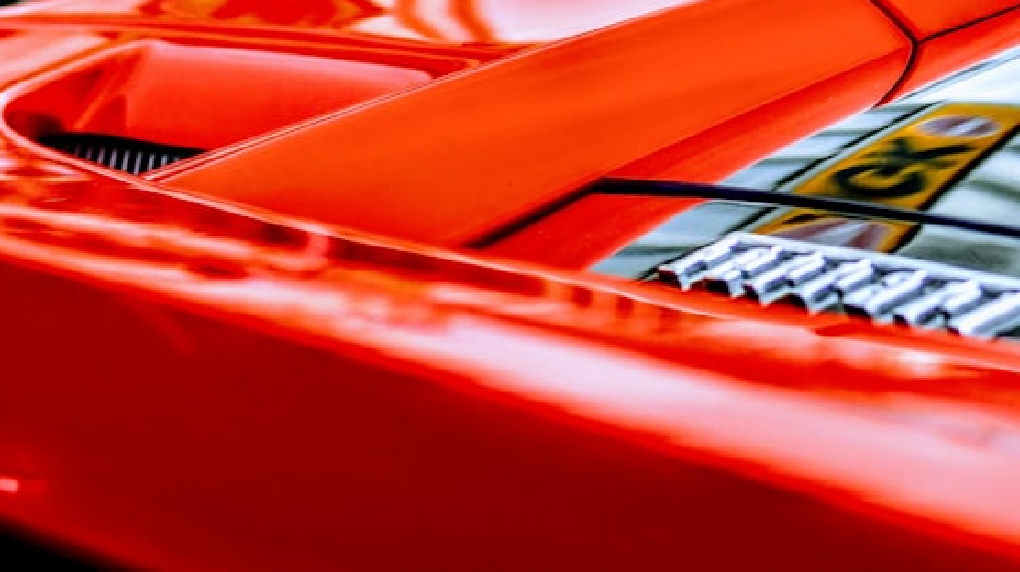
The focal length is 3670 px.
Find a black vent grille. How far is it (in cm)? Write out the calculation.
Pixel: (118, 151)
Opposite edges: (41, 142), (200, 153)
Span in pixels = √((200 - 41)² + (153 - 142)²) = 159 px
Real span ≈ 12.6 cm
Depth = focal length × real span / span in pixels = 3670 × 12.6 / 159 = 290.8 cm
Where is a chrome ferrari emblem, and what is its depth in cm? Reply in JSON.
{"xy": [861, 285], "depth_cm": 240.5}
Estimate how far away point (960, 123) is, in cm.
264.4
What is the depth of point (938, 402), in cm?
213.4
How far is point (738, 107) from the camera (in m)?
2.785
